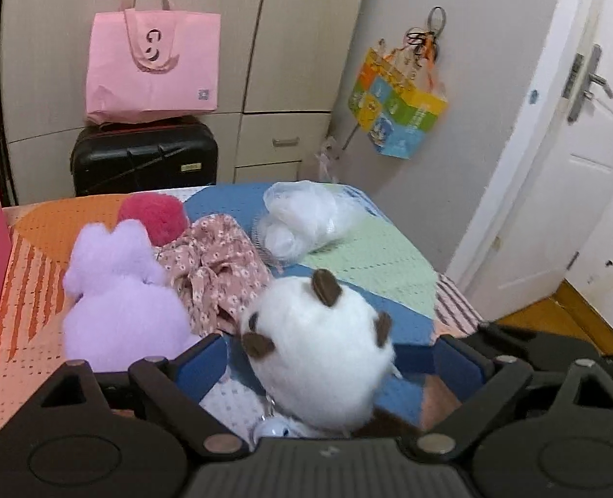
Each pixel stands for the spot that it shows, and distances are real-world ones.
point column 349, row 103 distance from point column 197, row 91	0.46 m.
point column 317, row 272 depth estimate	0.17 m.
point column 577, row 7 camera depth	0.50 m.
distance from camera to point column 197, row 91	0.77 m.
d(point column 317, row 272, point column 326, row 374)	0.05 m.
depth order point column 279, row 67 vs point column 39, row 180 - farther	Point column 279, row 67.
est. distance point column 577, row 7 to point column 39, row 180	1.42 m.
